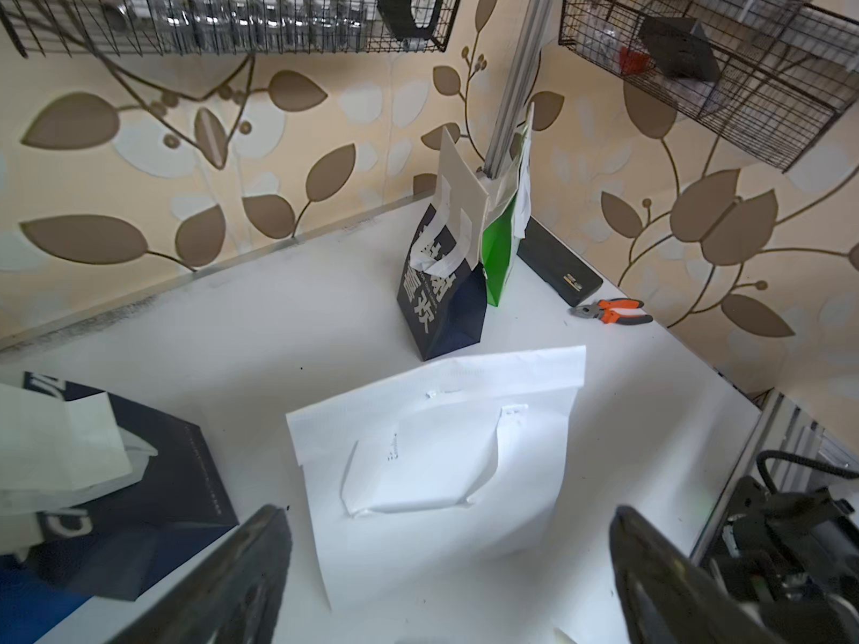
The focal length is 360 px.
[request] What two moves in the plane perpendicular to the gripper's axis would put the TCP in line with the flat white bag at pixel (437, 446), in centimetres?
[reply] You'd move 0.9 cm to the left and 12.7 cm down.
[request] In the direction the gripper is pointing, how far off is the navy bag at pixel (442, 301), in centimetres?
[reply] Approx. 34.9 cm.
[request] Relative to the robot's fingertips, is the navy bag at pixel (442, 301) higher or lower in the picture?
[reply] The navy bag at pixel (442, 301) is higher in the picture.
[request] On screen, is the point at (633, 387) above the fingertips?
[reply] Yes.
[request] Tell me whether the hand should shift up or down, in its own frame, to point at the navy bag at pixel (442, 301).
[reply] In the end effector's frame, pointing straight at the navy bag at pixel (442, 301) requires the gripper to move down.
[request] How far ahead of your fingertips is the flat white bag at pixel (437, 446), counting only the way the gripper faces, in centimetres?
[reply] Still 15.3 cm.
